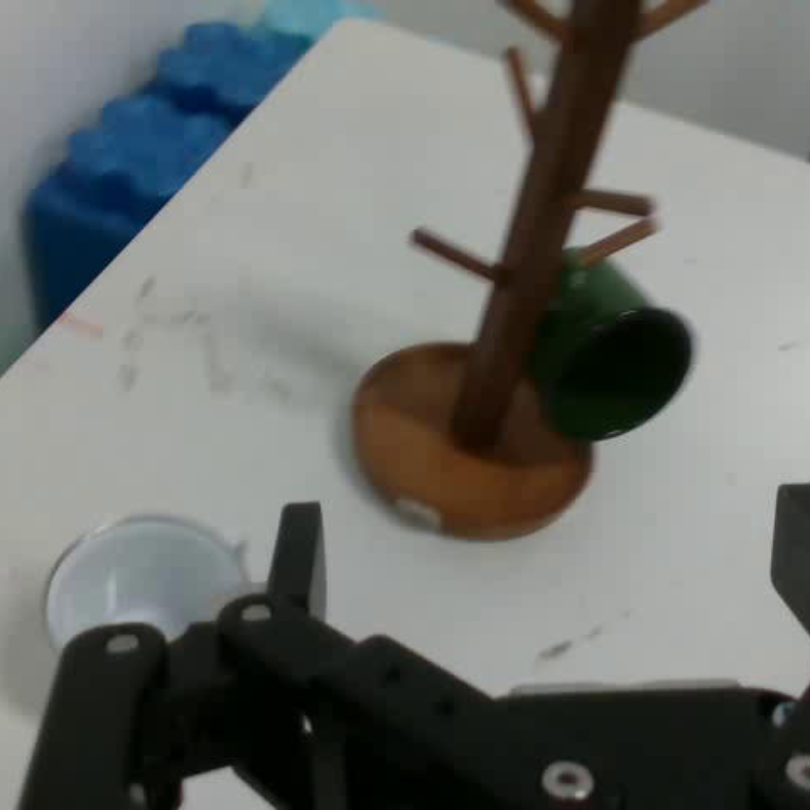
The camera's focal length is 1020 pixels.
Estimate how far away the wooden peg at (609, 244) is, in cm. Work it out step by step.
Real size: about 4.1 cm
Edges: (579, 260), (655, 222)
Size in the image = sqrt((655 - 579)^2 + (260 - 222)^2) = 85 px
Distance = focal length * real size / size in the image = 1020 * 4.1 / 85 = 49.2 cm
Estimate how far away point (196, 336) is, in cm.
64.9
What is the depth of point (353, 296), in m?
0.70
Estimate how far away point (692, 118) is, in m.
1.36
